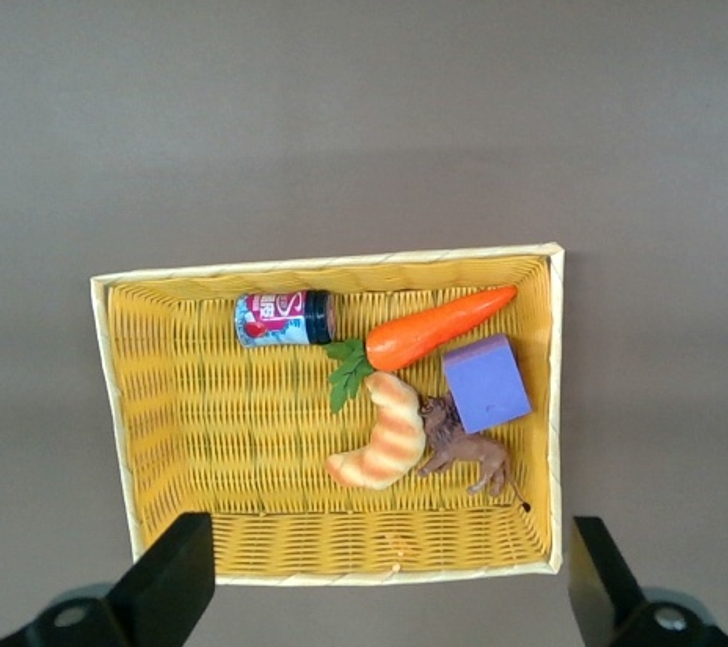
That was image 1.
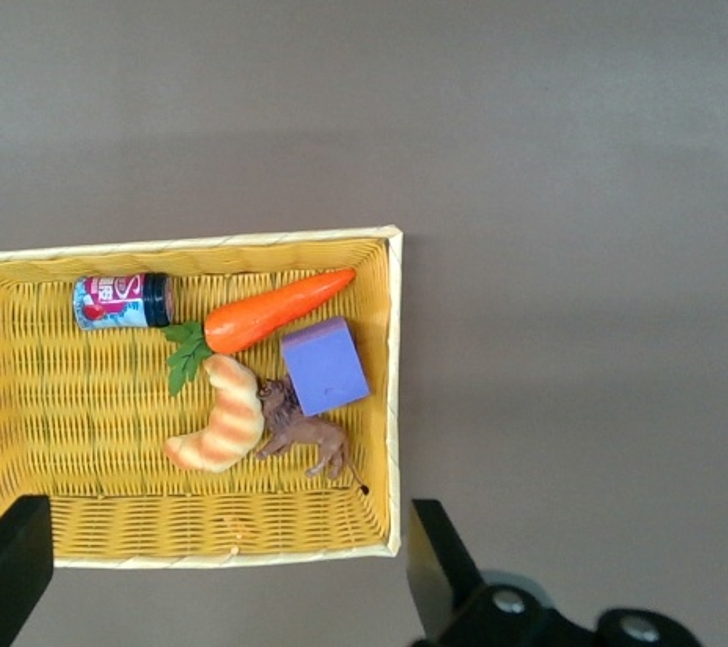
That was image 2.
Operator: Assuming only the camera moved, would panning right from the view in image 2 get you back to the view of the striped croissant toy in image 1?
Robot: No
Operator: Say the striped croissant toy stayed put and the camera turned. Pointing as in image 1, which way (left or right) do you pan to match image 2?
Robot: Right
